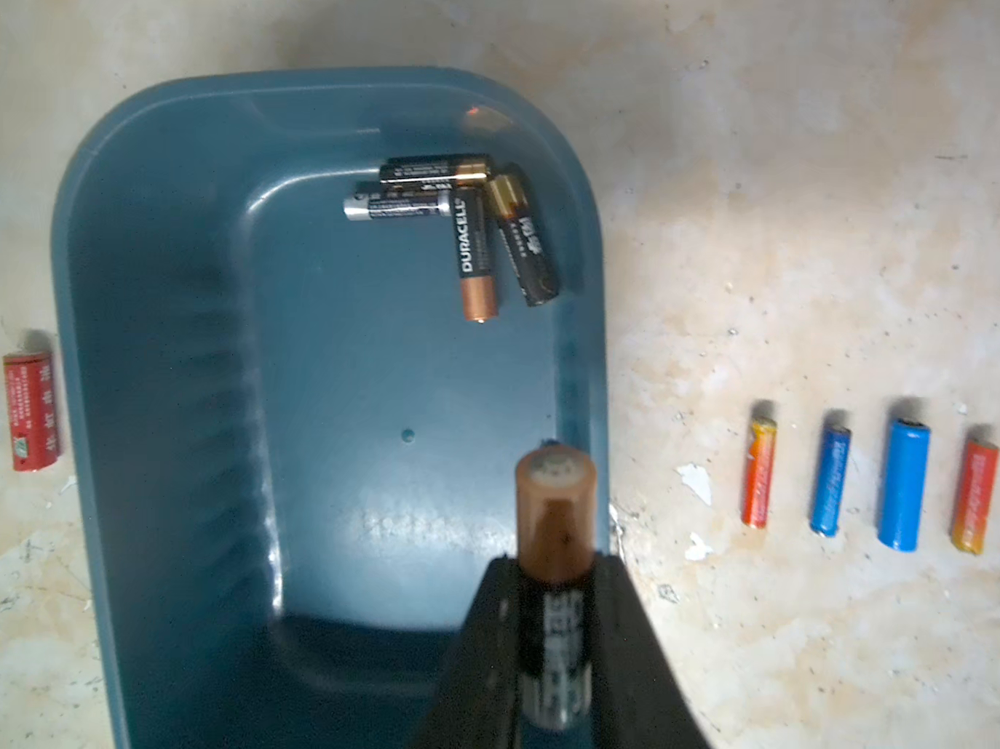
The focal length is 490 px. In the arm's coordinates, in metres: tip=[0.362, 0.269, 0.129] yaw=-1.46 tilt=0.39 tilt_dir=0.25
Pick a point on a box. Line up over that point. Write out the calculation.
Box: at (312, 370)
Going straight down, the gripper lands at: (535, 587)
Error right in the picture ≈ -0.103 m
Error up in the picture ≈ 0.016 m
Picture right, in the arm's axes = (cos(yaw), sin(yaw)) = (cos(-1.46), sin(-1.46)) = (0.111, -0.994)
Picture up, in the arm's axes = (-sin(yaw), cos(yaw)) = (0.994, 0.111)
Move = error right × picture right + error up × picture up = -0.103 × (0.111, -0.994) + 0.016 × (0.994, 0.111) = (0.004, 0.104) m
New position = tip + move = (0.362, 0.269) + (0.004, 0.104) = (0.366, 0.373) m
Distance to move = √(0.004² + 0.104²) = 0.104 m
Lined up already (within 0.02 m)? 0.104 ≥ 0.02, so no
